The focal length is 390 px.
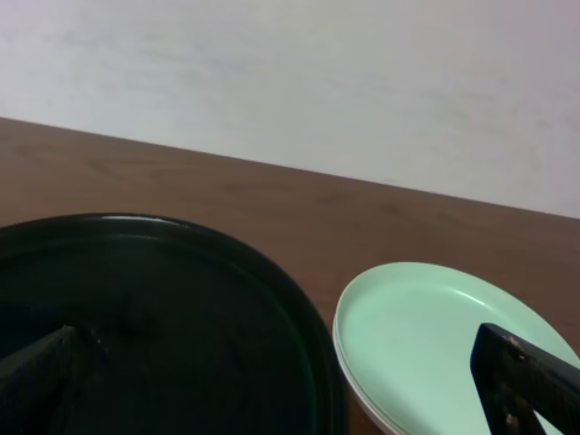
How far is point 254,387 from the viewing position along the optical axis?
0.274 meters

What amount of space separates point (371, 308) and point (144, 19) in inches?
18.94

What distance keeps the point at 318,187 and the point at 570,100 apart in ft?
1.121

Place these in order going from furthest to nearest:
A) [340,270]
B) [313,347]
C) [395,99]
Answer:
1. [395,99]
2. [340,270]
3. [313,347]

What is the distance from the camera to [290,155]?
0.595 meters

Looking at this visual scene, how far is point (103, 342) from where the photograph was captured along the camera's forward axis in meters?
0.286

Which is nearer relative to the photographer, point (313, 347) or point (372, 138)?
point (313, 347)

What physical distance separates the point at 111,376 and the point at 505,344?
257 millimetres

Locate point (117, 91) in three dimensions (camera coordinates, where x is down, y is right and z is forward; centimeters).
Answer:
(-19.1, -26.1, 57.9)

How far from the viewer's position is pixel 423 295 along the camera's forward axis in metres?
0.356

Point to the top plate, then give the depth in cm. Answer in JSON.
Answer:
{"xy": [436, 338], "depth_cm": 32.7}

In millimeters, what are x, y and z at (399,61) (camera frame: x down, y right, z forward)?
(-204, 142, 516)

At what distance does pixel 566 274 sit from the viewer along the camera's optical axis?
45.6 centimetres

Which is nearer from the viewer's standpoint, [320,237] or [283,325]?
[283,325]

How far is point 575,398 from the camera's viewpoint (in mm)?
71

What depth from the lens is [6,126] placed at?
1.970 ft

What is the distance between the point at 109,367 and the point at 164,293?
0.082 meters

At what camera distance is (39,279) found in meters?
0.329
